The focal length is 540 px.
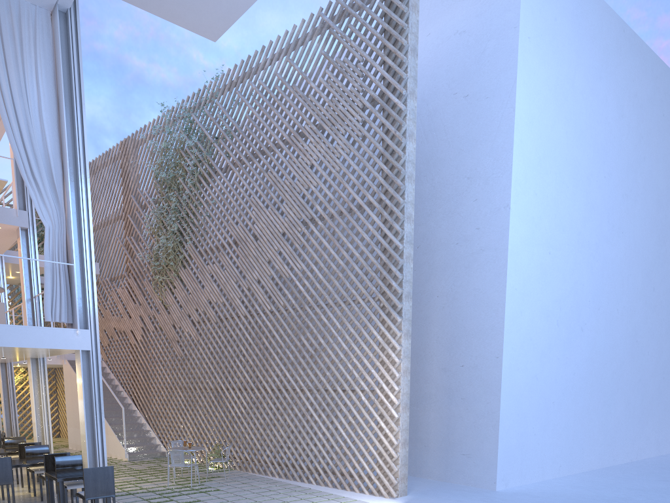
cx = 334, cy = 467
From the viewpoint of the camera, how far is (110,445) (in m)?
7.02

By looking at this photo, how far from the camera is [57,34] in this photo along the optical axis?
4.03 metres

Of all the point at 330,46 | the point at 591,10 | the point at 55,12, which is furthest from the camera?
the point at 591,10

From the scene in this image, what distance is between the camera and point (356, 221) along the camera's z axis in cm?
461

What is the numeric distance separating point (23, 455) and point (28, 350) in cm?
103

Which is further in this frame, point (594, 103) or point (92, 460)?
point (594, 103)

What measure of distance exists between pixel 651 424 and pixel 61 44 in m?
7.51

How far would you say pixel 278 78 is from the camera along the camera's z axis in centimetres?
507

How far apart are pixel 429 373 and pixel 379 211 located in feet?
5.39

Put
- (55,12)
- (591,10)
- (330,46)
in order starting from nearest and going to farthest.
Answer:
(55,12)
(330,46)
(591,10)

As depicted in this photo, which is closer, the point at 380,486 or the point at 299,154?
the point at 380,486

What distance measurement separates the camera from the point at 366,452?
15.6 ft

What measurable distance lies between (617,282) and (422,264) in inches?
94.6

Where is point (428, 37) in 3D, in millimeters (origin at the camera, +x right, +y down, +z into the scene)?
(883, -4044, 5062)

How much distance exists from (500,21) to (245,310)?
3.33m

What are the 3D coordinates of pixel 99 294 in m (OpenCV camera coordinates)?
(-3.56, -2.62, 8.13)

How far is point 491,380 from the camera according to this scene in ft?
16.1

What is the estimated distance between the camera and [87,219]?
14.1ft

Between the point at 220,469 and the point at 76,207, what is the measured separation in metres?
2.86

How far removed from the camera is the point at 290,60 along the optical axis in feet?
15.9

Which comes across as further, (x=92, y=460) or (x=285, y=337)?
(x=285, y=337)

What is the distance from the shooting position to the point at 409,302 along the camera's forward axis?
4.47m

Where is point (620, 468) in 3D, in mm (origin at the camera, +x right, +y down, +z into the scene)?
(3367, 5, 6346)
